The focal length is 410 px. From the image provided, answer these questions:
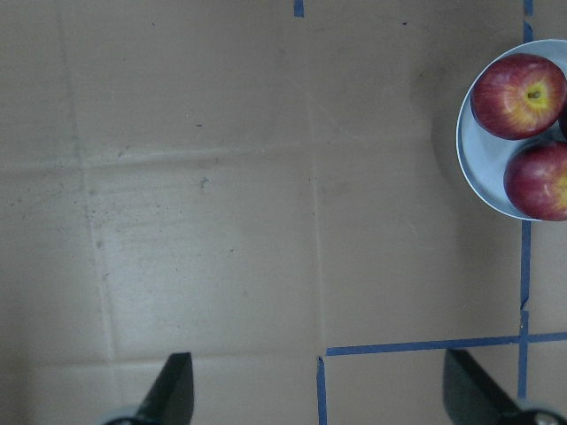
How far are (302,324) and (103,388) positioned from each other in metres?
0.251

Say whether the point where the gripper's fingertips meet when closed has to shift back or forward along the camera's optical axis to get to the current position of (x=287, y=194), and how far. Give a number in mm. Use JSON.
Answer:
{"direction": "forward", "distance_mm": 293}

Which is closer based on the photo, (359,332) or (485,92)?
(485,92)

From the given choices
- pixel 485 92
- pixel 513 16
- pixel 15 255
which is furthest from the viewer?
pixel 15 255

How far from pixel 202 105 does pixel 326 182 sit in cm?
15.7

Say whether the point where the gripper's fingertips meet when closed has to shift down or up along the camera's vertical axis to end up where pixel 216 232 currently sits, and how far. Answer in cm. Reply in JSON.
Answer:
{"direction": "up", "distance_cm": 3.7}

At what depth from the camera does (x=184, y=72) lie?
1.424 ft

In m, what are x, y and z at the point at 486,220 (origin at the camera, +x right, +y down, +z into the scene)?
(0.224, 0.008, 0.455)

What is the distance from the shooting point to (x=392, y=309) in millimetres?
472

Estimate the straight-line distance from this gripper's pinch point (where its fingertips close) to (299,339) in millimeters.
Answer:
331

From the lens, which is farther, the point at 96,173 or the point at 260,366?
the point at 260,366

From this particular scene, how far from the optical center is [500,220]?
45.5 centimetres

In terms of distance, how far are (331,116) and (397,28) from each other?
111 millimetres

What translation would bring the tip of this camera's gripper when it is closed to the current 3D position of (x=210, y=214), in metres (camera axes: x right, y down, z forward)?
(-0.095, -0.057, 0.297)

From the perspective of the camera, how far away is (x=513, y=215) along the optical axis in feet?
1.408

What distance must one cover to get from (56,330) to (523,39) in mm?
608

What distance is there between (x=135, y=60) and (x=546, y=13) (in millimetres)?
430

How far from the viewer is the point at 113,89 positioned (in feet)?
1.436

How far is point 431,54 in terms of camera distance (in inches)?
16.89

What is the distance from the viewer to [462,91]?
434 millimetres

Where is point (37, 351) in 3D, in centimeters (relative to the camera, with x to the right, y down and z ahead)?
(-29.2, 16.2, 48.4)

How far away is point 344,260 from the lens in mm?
464

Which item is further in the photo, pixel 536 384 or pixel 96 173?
pixel 536 384

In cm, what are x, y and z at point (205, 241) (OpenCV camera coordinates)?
(-8.8, 3.1, 46.2)

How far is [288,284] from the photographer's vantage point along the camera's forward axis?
1.539ft

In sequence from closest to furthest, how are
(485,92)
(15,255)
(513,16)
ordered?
(485,92), (513,16), (15,255)

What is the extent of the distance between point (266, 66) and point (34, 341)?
1.358 ft
